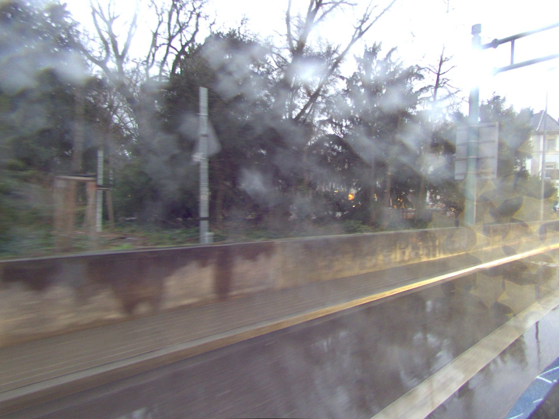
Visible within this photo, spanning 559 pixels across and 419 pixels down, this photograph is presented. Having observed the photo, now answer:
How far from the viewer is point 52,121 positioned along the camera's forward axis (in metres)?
19.6

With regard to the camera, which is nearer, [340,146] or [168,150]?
[168,150]

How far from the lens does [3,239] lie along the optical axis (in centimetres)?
672

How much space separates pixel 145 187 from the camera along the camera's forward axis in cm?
1195

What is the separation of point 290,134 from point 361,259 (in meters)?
4.97

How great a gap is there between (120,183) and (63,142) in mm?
13202

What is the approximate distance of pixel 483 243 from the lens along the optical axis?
11553 millimetres

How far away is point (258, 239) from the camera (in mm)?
7033

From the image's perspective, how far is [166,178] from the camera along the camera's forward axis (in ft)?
29.3

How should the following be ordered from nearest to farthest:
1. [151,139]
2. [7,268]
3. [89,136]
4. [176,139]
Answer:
[7,268] < [176,139] < [151,139] < [89,136]

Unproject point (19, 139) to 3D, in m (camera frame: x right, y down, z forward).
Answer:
(-11.61, -3.00, 15.12)

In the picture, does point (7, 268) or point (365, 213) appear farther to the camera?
point (365, 213)

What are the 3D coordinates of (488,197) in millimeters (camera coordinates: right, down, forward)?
(9772, -529, 16554)

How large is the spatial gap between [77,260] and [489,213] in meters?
16.7

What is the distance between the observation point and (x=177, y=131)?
28.9 ft

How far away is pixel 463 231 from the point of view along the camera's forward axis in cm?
1046

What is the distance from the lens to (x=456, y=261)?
880 centimetres

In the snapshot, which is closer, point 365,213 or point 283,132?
point 283,132

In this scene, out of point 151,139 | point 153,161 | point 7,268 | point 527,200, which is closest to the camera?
point 7,268

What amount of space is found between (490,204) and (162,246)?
1568 cm

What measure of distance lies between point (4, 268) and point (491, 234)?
13.4 m

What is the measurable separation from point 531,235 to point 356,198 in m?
7.60

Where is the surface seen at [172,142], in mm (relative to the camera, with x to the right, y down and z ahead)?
(-2924, -1745, 9364)
